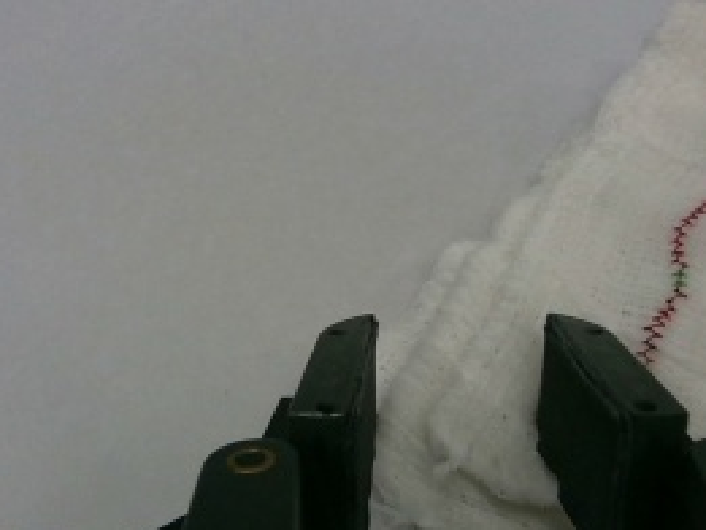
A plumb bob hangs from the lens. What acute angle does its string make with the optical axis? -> approx. 36°
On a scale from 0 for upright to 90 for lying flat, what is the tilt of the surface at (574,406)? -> approx. 10°
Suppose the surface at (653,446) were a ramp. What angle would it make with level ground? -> approx. 44°
